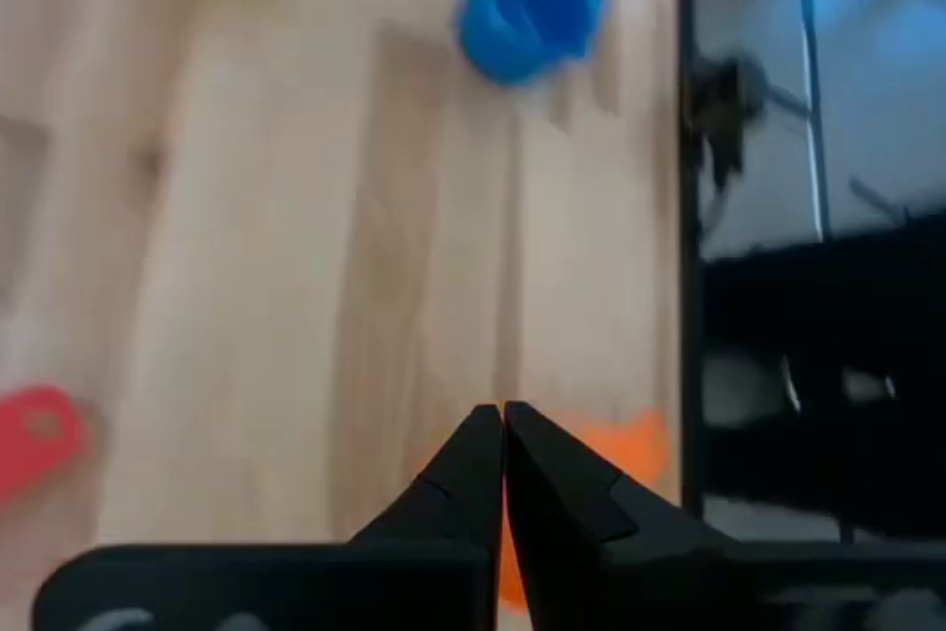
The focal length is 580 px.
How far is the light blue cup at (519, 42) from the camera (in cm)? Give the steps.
Actual span ~ 7.9 cm
Edges: (460, 42), (592, 42)
Span in the image = 592 - 460 = 132 px
Distance from the camera = focal length * actual span / span in the image = 580 * 7.9 / 132 = 34.7 cm
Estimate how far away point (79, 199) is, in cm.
24.4
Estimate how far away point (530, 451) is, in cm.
8.3
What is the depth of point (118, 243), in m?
0.249
